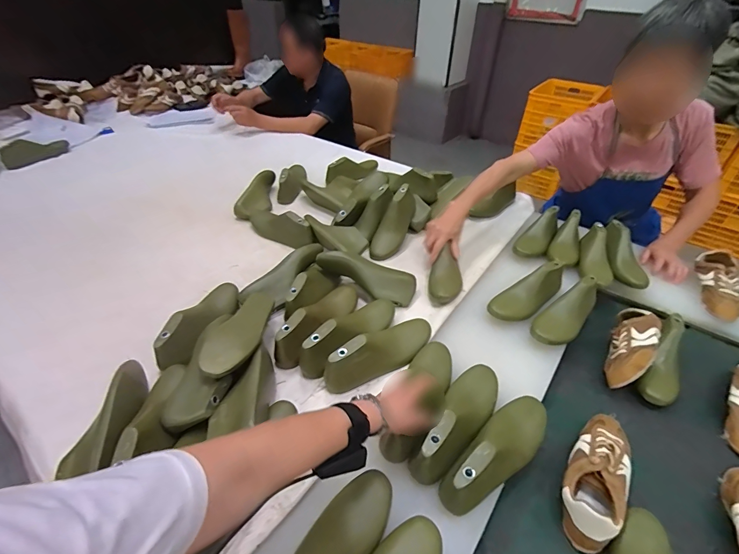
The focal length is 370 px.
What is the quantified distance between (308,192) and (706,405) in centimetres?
114.0

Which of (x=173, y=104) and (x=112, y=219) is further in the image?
(x=173, y=104)

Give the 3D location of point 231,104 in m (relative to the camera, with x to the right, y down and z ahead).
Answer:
(-0.568, -0.710, 1.507)

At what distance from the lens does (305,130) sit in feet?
5.428

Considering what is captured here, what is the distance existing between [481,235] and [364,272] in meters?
0.453

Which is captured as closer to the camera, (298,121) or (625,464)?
(625,464)

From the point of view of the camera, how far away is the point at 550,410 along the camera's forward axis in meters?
0.713

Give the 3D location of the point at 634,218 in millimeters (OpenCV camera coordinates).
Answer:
(858, -189, 1183)

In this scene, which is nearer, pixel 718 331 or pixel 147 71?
pixel 718 331

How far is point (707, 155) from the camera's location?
3.325 ft

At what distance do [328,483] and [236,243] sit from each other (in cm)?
69.0

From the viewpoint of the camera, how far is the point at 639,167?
1.057 m

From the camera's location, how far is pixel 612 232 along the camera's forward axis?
1015 mm

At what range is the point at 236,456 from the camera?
33.5 centimetres

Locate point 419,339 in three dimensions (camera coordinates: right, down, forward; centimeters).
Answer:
(10.0, 12.5, 73.8)

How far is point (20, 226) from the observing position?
1162 millimetres

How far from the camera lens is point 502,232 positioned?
3.667 ft

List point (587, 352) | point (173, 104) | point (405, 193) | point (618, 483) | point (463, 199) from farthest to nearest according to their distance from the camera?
point (173, 104) > point (405, 193) > point (463, 199) > point (587, 352) > point (618, 483)

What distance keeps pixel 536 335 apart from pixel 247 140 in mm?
1413

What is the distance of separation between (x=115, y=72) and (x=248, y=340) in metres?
1.600

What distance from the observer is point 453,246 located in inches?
36.67

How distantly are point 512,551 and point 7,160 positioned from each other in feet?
6.143

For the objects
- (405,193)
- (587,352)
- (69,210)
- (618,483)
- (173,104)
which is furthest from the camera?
(173,104)
